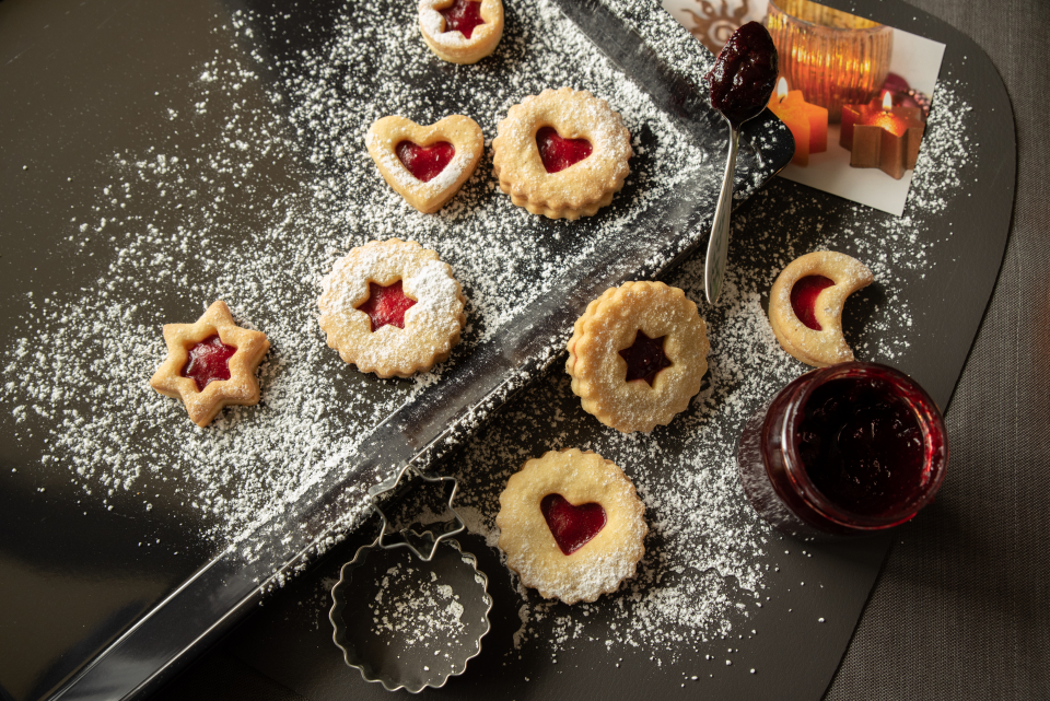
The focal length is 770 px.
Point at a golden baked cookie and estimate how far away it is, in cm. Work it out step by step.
Position in the image: (638, 355)
Endpoints: (606, 424), (669, 287)
Span in pixels = √((669 − 606)² + (424 − 287)²) = 151 px
Actual span ≈ 6.1 cm
Depth = focal length × actual span ÷ span in pixels = 770 × 6.1 ÷ 151 = 31.1 cm
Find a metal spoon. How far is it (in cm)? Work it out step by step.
Position in the image: (736, 107)
Endpoints: (708, 302), (751, 22)
Span in pixels = √((751 − 708)² + (302 − 22)²) = 283 px
Actual span ≈ 11.6 cm
Depth = focal length × actual span ÷ span in pixels = 770 × 11.6 ÷ 283 = 31.6 cm
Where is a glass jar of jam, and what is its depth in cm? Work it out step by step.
Position in the image: (844, 452)
Endpoints: (742, 478), (943, 425)
Span in pixels = √((943 − 742)² + (478 − 425)²) = 208 px
Actual span ≈ 7.4 cm
Depth = focal length × actual span ÷ span in pixels = 770 × 7.4 ÷ 208 = 27.4 cm
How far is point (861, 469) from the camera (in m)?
0.27
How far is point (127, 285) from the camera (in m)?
0.33
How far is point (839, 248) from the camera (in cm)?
33.8
